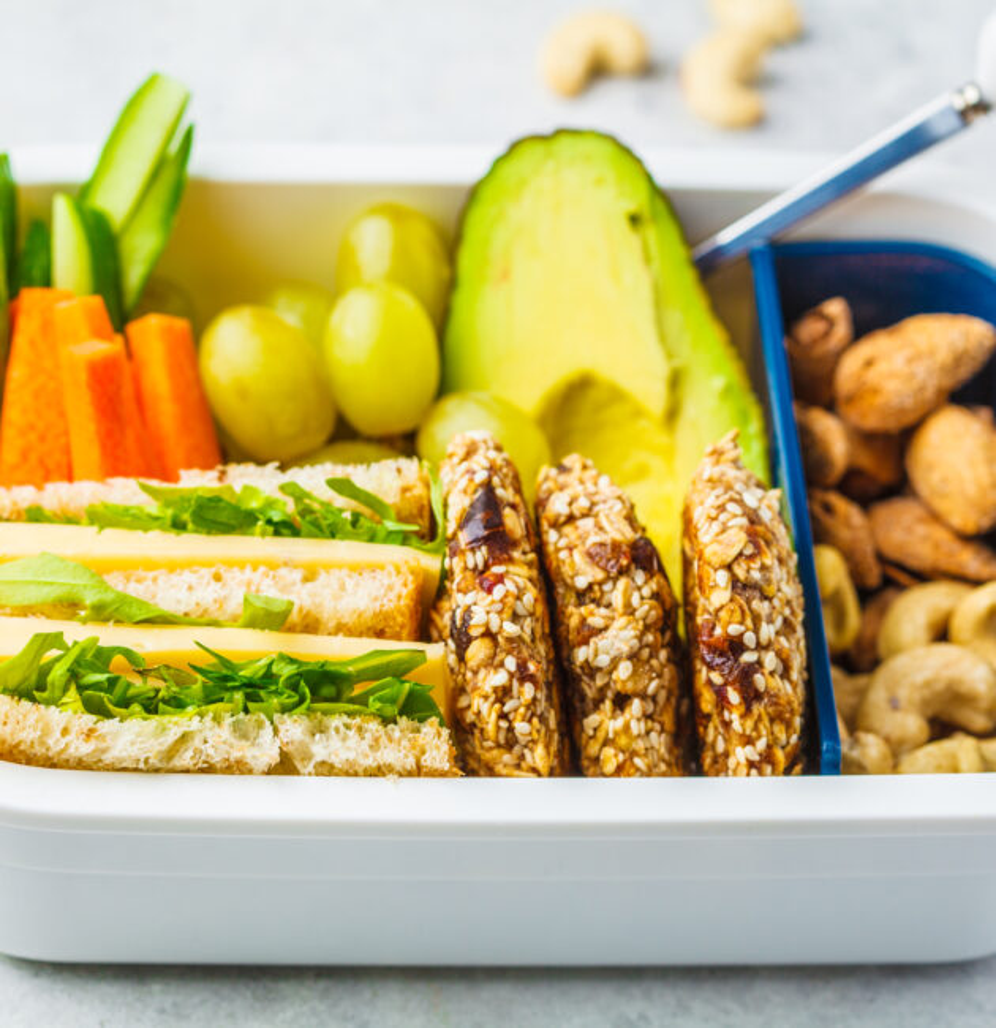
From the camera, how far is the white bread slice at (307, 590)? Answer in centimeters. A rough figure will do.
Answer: 28
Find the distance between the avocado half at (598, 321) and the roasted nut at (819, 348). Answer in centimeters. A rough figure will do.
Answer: 4
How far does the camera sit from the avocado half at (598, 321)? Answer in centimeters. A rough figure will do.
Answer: 33
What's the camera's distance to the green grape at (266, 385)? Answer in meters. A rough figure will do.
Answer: 0.33
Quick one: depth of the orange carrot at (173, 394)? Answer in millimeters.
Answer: 327
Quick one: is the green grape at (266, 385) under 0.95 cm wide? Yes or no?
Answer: no
